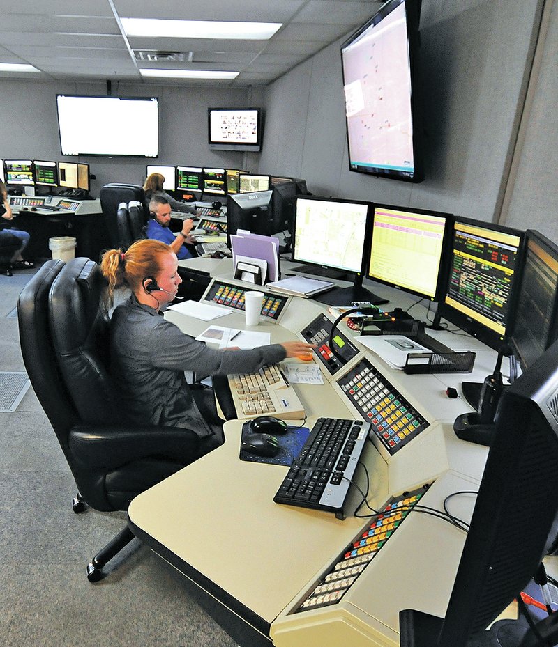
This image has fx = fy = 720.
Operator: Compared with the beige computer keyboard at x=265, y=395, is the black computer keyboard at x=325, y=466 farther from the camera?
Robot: no
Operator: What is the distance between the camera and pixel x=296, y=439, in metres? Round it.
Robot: 2.09 metres
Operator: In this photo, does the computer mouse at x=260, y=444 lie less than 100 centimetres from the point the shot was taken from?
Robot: no
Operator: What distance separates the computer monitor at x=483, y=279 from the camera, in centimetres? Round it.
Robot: 221 centimetres
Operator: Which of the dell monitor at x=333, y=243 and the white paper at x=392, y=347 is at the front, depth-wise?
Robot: the white paper
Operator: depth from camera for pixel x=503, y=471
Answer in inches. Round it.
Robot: 45 inches
